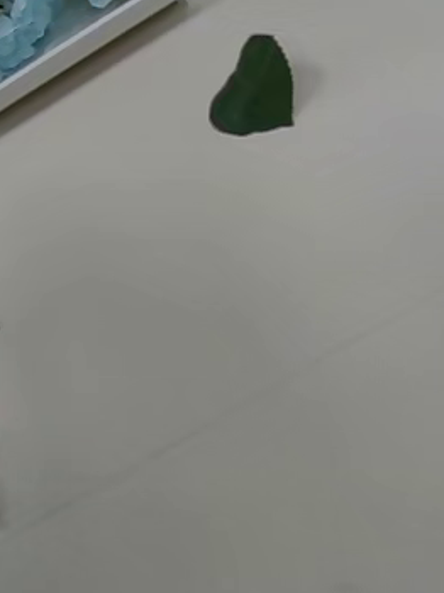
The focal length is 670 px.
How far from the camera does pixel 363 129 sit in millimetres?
553

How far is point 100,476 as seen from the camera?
439mm

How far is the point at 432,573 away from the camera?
0.336 m

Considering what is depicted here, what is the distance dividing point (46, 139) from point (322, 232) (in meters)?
0.362

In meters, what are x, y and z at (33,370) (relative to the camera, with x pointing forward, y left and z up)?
(0.521, 0.151, -0.059)

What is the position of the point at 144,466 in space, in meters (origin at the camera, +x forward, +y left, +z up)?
(0.432, 0.051, -0.113)

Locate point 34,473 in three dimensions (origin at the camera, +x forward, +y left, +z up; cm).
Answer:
(45.9, 13.4, -12.7)

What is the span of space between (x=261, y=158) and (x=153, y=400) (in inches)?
9.23

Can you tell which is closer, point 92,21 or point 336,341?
point 336,341

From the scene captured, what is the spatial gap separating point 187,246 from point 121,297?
6.7 centimetres

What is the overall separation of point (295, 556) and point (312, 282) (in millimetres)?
193

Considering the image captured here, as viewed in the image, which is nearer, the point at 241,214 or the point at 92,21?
the point at 241,214

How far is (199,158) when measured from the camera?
1.992 feet

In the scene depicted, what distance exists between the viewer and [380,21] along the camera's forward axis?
2.069ft

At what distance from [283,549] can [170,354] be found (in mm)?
169

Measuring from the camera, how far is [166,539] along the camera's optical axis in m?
0.395

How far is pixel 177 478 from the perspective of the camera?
419 millimetres

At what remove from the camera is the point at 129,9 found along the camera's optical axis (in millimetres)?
744

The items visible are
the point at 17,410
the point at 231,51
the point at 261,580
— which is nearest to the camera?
the point at 261,580

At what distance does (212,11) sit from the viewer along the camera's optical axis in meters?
0.751

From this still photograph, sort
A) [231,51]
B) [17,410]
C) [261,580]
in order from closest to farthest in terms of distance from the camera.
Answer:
1. [261,580]
2. [17,410]
3. [231,51]

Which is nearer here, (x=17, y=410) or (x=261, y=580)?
(x=261, y=580)

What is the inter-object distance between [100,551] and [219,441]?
0.339 feet
